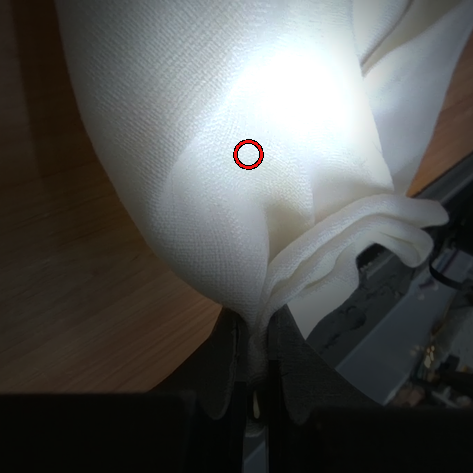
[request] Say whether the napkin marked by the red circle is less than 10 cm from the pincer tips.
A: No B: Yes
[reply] B
